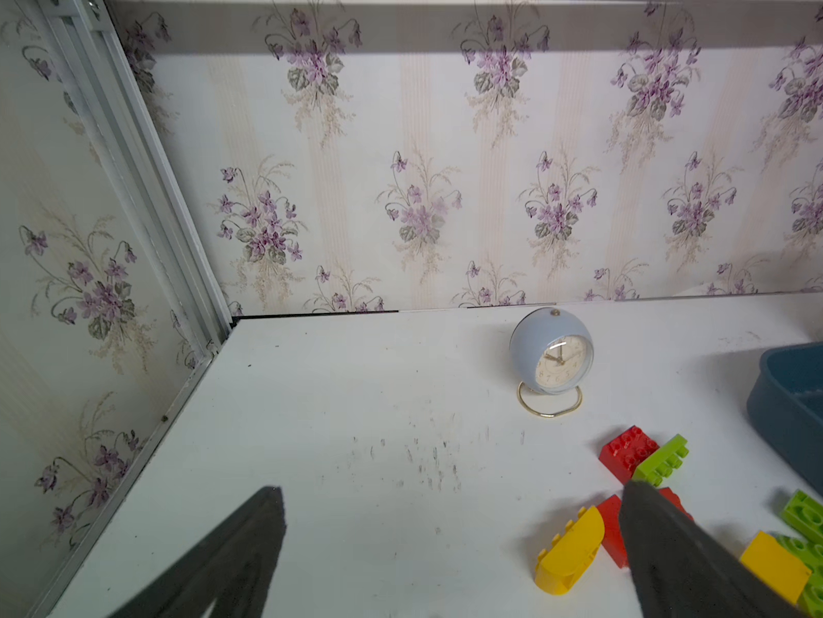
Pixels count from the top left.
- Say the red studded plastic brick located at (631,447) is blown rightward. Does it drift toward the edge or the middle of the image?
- the edge
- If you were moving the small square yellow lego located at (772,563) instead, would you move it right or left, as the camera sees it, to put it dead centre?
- left
